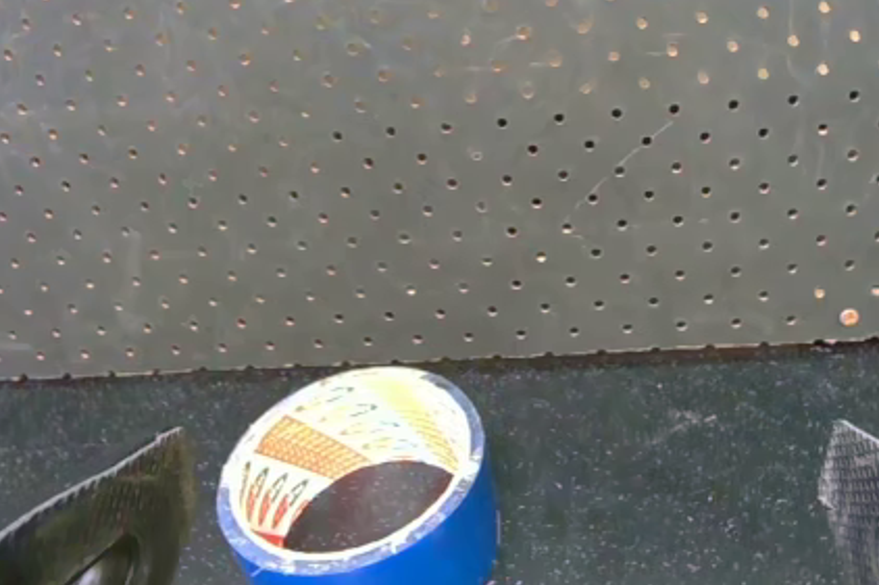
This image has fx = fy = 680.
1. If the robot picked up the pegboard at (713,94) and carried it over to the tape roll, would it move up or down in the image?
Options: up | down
down
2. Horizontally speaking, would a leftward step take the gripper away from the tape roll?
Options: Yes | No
No
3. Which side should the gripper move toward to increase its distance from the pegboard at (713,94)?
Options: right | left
left
